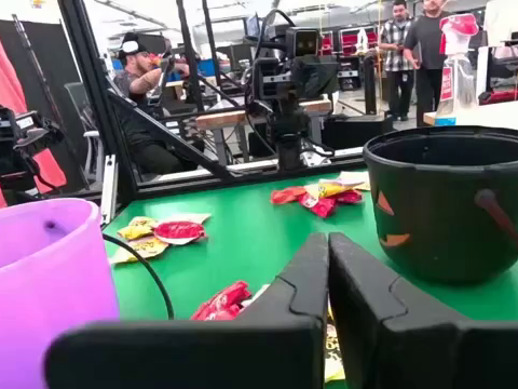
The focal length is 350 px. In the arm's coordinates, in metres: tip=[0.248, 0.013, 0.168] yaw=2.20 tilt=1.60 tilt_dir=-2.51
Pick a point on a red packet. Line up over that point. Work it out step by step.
Red packet: pixel (322, 205)
Spot straight below the gripper: below the picture
Error right in the picture ~ 0.016 m
Error up in the picture ~ 0.424 m
Picture right, in the arm's axes = (cos(yaw), sin(yaw)) = (cos(2.20), sin(2.20)) = (-0.589, 0.808)
Picture up, in the arm's axes = (-sin(yaw), cos(yaw)) = (-0.808, -0.589)
Move = error right * picture right + error up * picture up = 0.016 * (-0.589, 0.808) + 0.424 * (-0.808, -0.589) = (-0.352, -0.237) m
New position = tip + move = (0.248, 0.013) + (-0.352, -0.237) = (-0.104, -0.224) m
Length of the move = sqrt((-0.352)**2 + (-0.237)**2) = 0.424 m
Lined up before moving (within 0.02 m)? 0.424 >= 0.02, so no
